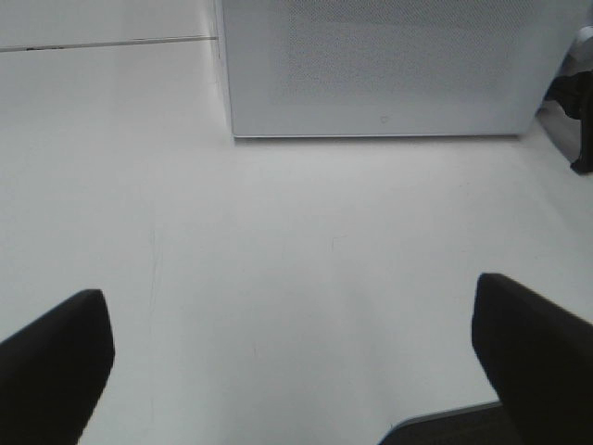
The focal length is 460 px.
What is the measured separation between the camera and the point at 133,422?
34.2 centimetres

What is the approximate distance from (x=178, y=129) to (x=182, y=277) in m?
0.214

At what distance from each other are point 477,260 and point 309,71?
10.05 inches

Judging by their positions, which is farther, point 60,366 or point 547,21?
point 547,21

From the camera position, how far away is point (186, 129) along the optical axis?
562 mm

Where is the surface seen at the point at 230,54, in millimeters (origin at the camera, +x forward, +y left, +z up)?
(448, 63, 144)

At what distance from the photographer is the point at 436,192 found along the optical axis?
50.4 centimetres

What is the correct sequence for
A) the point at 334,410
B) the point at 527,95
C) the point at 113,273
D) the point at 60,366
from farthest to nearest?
the point at 527,95
the point at 113,273
the point at 334,410
the point at 60,366

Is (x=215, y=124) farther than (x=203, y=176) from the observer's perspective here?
Yes

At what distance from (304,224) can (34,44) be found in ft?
1.665

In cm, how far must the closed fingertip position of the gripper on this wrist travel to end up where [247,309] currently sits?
29.4

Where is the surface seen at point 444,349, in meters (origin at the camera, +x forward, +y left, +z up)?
(0.386, -0.125, -0.124)

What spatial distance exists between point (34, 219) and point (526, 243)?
19.47 inches

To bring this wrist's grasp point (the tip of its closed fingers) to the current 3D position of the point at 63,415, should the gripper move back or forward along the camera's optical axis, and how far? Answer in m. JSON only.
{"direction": "back", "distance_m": 0.023}

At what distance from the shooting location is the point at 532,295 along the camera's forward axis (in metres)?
0.104

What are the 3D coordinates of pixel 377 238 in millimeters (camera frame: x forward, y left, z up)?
(460, -83, -37)

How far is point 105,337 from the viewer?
0.117 metres

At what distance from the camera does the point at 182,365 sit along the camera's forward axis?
1.216ft

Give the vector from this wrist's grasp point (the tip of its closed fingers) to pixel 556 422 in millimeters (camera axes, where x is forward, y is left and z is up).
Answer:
(-31, -51, -11)

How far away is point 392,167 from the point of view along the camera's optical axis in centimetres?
52.8

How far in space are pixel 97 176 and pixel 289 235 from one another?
22.4 cm

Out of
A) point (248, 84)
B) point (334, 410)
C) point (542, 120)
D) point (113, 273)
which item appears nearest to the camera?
point (334, 410)

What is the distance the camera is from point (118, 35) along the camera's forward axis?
0.696 meters

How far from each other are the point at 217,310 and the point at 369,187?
21.3 centimetres

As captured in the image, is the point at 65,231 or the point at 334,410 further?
the point at 65,231

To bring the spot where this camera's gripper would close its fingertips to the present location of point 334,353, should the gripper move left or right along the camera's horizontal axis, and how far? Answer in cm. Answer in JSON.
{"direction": "right", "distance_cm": 3.3}

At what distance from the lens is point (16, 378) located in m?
0.082
